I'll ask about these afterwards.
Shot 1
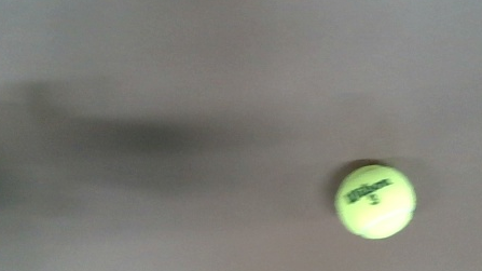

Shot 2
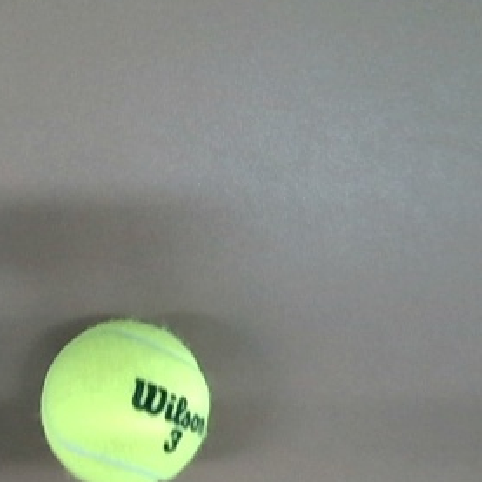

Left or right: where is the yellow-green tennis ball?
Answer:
Left.
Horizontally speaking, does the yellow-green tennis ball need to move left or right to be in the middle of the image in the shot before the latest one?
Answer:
Left.
